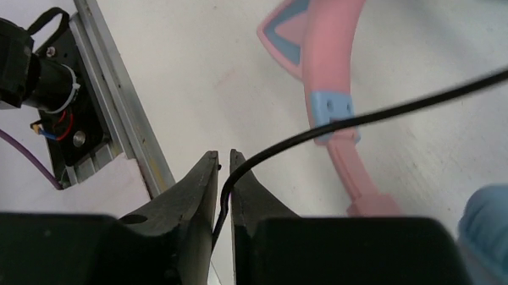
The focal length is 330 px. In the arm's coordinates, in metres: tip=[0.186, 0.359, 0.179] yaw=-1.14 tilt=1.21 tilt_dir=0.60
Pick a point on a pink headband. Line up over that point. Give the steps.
Pink headband: at (339, 8)
Going straight down, the gripper lands at: (303, 190)
Gap right in the image ≈ 0.055 m
Gap up in the image ≈ 0.068 m
Image right, in the arm's axes = (cos(yaw), sin(yaw)) = (cos(-1.14), sin(-1.14)) = (0.418, -0.909)
Image up, in the arm's axes = (-sin(yaw), cos(yaw)) = (0.909, 0.418)
Move = gap right × image right + gap up × image up = 0.055 × (0.418, -0.909) + 0.068 × (0.909, 0.418) = (0.085, -0.022) m
Target = tip + move = (0.186, 0.359) + (0.085, -0.022) = (0.271, 0.337) m
Length of the move = √(0.085² + (-0.022)²) = 0.088 m
Lined up to begin with (within 0.02 m)? 0.088 ≥ 0.02, so no
